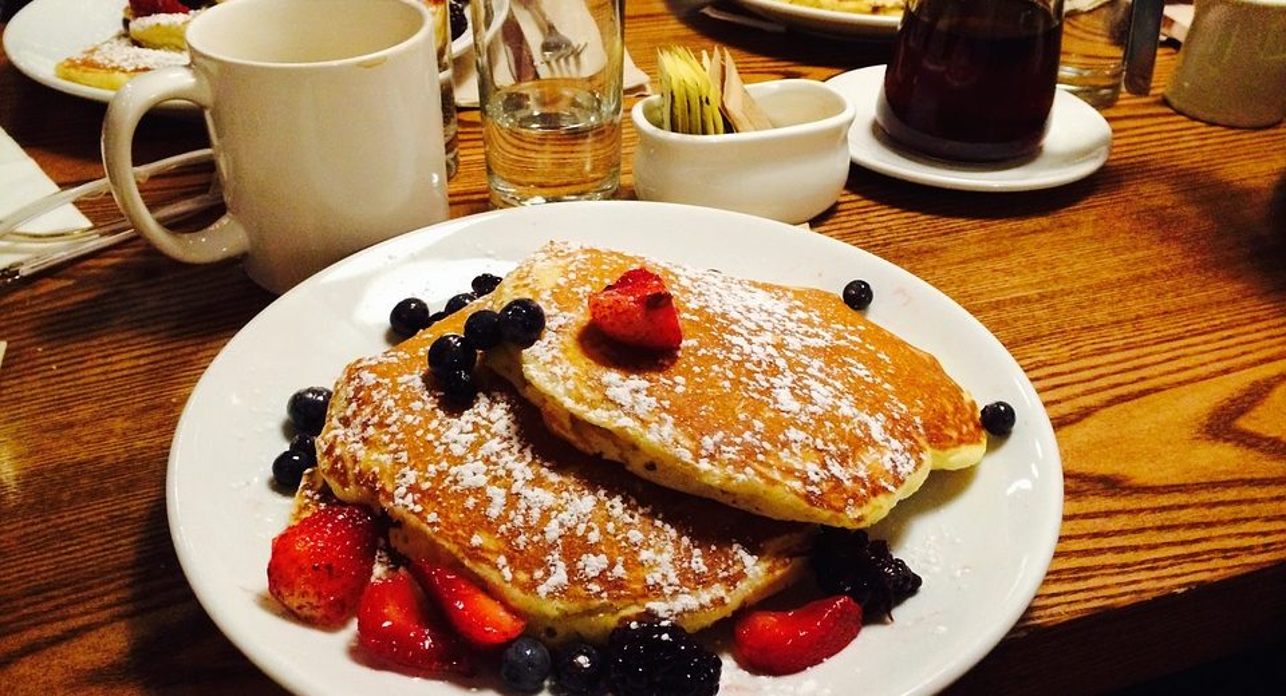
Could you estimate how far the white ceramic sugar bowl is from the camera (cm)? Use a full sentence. In this image, the depth of the white ceramic sugar bowl is roughly 56.5 cm.
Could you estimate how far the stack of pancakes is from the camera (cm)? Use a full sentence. In this image, the depth of the stack of pancakes is roughly 39.1 cm.
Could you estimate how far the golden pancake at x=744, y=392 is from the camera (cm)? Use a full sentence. In this image, the depth of the golden pancake at x=744, y=392 is roughly 41.3 cm.
